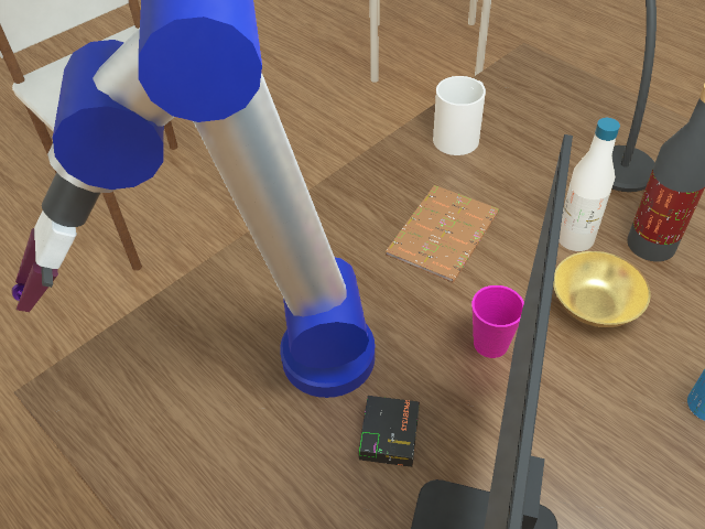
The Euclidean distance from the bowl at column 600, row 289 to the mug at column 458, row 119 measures 38.1cm.
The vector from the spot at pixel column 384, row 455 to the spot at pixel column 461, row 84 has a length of 69.9cm.
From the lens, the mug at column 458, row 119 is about 126.9cm away.
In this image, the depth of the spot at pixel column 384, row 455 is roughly 92.7cm.
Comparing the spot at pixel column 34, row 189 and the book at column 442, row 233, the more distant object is the spot at pixel column 34, row 189.
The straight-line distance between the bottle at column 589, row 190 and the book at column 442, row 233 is 24.2cm.
